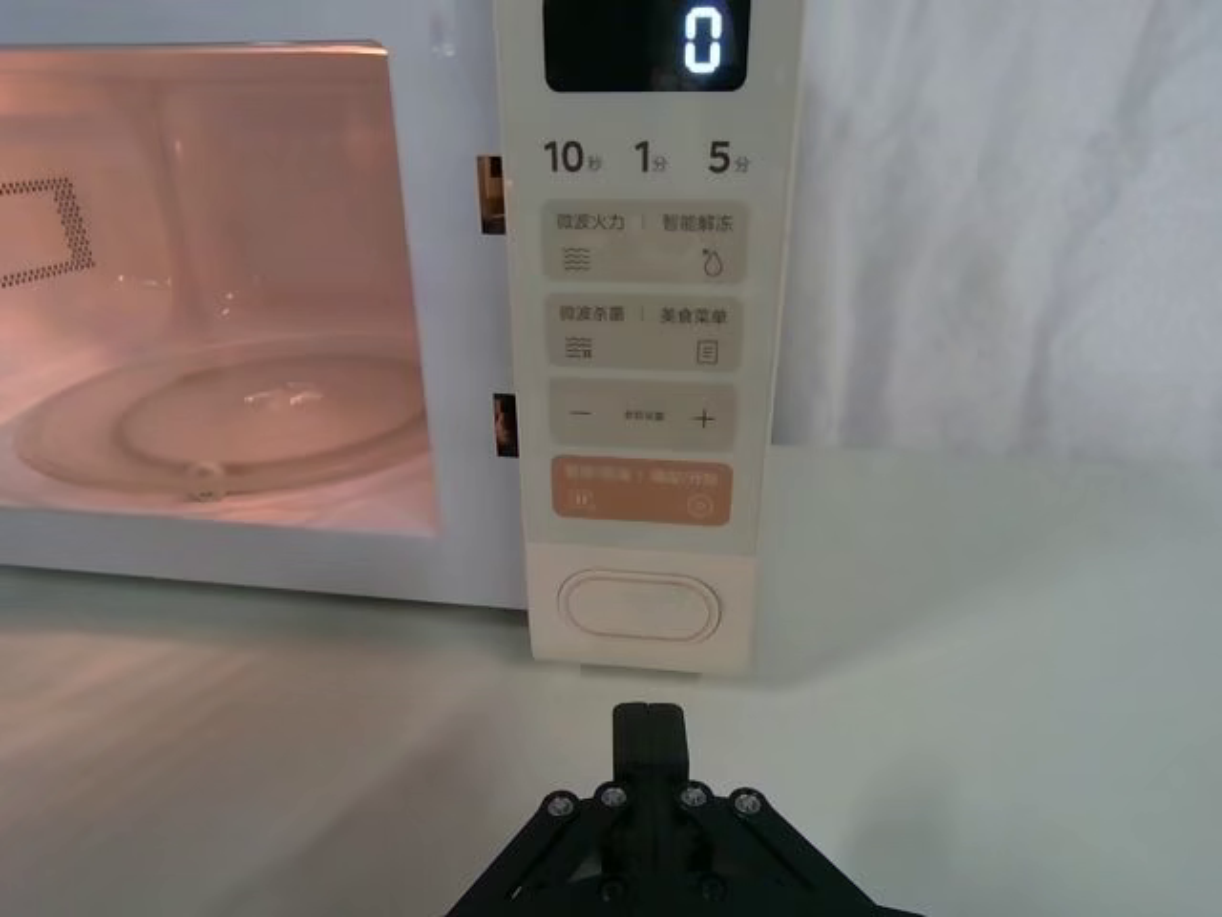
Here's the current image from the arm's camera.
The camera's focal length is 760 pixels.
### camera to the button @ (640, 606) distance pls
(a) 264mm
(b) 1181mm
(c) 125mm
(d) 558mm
(a) 264mm

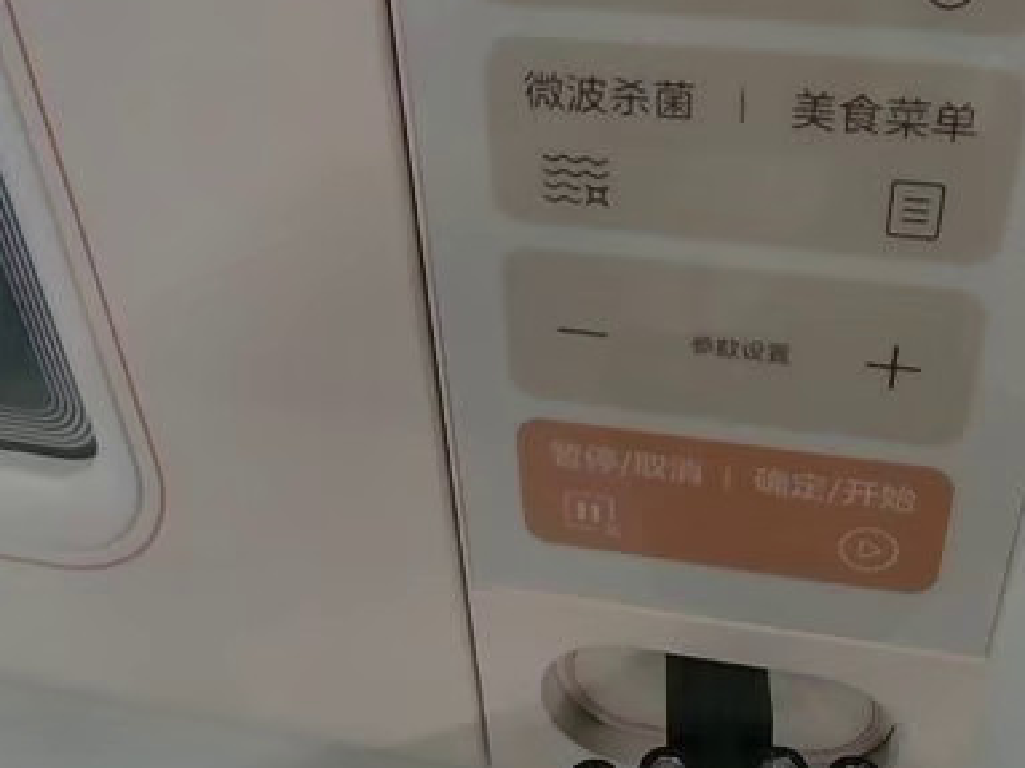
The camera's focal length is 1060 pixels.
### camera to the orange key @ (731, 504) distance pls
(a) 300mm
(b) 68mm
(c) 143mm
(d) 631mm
(c) 143mm

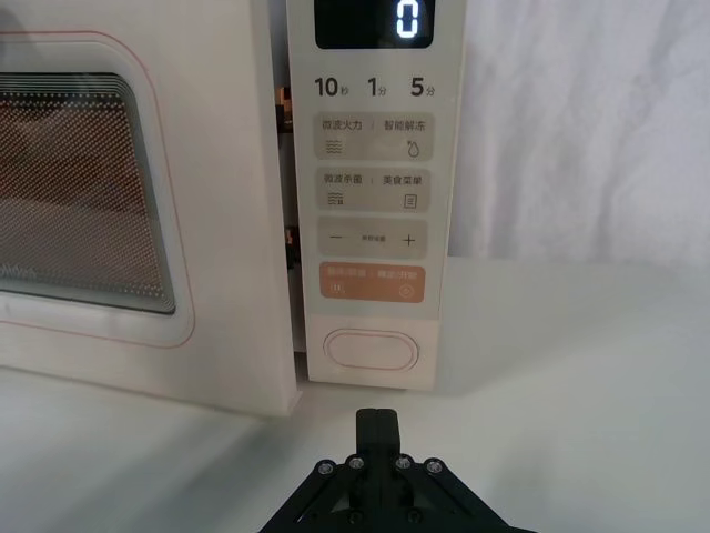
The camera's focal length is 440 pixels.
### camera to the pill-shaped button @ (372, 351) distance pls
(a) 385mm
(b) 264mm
(b) 264mm

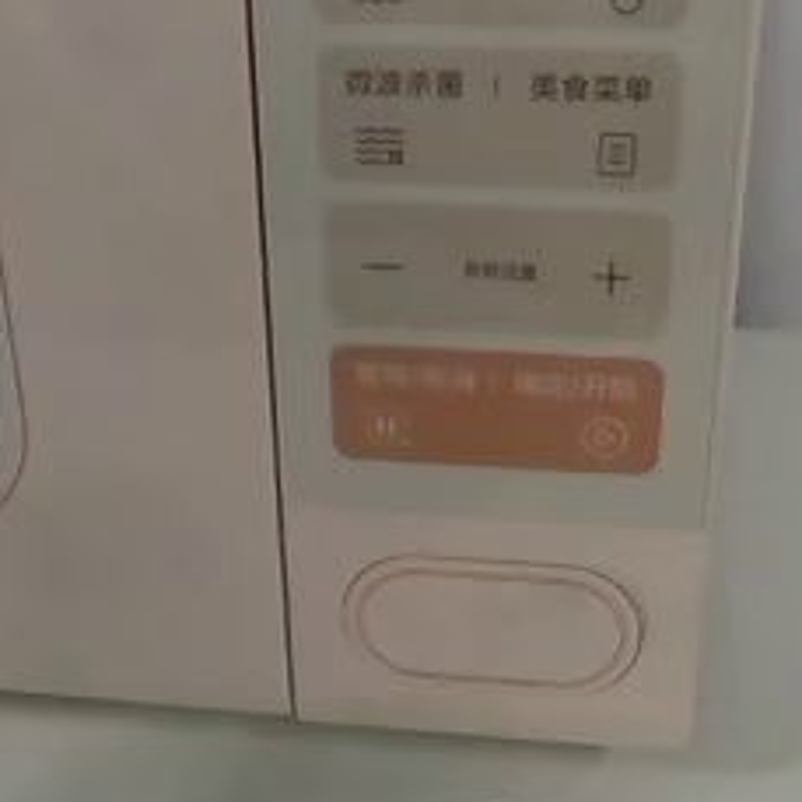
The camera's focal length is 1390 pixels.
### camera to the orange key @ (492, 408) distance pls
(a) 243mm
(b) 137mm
(a) 243mm

